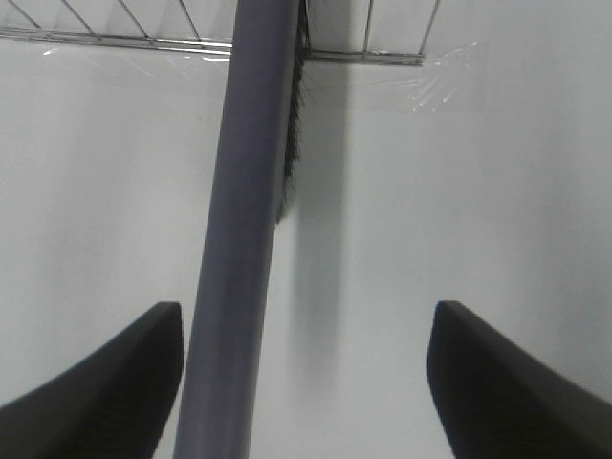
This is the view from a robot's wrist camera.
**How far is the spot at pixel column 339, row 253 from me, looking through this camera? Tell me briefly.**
About 0.309 m from the camera.

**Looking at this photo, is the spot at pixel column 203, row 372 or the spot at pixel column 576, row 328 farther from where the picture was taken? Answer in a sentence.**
The spot at pixel column 576, row 328 is more distant.

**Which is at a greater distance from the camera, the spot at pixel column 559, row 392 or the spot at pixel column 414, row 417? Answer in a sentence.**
It would be the spot at pixel column 414, row 417.

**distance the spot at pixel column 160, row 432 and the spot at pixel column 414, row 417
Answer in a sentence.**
The distance is about 0.232 m.

